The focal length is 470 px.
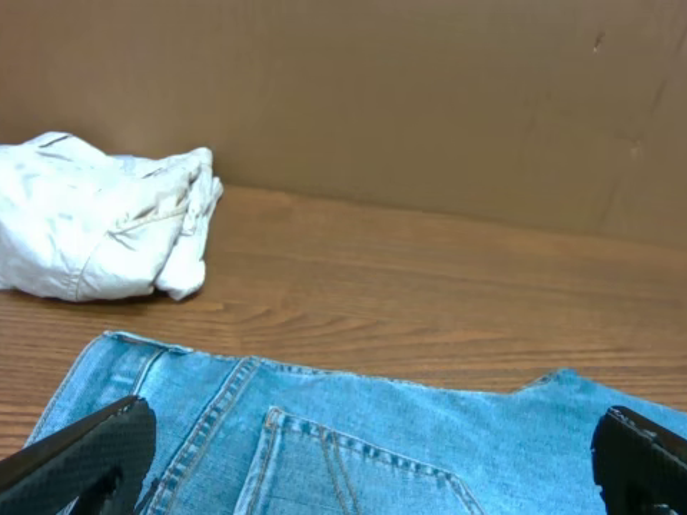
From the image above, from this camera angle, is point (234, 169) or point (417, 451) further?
point (234, 169)

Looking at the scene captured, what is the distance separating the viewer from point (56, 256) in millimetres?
359

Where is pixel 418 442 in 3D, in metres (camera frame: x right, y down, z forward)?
(0.047, 0.114, 0.283)

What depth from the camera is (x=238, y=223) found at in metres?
0.529

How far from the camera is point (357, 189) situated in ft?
2.020

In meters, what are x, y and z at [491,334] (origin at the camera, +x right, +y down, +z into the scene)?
(0.132, 0.068, 0.405)

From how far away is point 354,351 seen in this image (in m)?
0.366

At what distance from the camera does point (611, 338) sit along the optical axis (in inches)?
16.58

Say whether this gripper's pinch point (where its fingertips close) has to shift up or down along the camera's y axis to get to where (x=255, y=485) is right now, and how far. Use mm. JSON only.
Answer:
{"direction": "down", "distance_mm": 86}

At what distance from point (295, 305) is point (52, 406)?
186mm

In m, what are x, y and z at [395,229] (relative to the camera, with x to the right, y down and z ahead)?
(0.064, -0.034, 0.564)

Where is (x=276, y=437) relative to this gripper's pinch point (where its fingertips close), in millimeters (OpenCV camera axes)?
(-45, 71, 179)

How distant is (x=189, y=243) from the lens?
0.427 m

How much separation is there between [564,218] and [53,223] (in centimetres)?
58.4

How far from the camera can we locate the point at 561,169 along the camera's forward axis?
583mm

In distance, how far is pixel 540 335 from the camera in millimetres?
411

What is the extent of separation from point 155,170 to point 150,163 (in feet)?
0.099

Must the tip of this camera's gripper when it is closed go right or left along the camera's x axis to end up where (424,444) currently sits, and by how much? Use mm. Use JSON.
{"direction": "right", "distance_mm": 43}

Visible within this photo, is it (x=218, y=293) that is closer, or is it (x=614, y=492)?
(x=614, y=492)

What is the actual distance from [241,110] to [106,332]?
0.326 m

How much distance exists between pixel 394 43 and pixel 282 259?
0.273m

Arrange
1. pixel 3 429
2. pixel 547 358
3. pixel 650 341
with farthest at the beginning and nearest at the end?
pixel 650 341 → pixel 547 358 → pixel 3 429

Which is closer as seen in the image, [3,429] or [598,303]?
[3,429]

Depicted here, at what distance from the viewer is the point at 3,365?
1.036 feet

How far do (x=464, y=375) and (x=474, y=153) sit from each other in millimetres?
325

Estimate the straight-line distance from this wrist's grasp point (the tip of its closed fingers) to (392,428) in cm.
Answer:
20.9

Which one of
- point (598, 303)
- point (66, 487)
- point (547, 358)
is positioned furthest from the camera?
point (598, 303)
